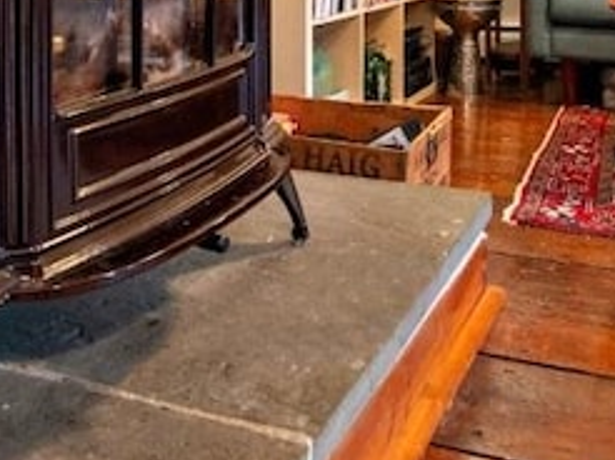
Say the depth of the wooden crate @ (x=356, y=131). [meters] Round it. 2.5
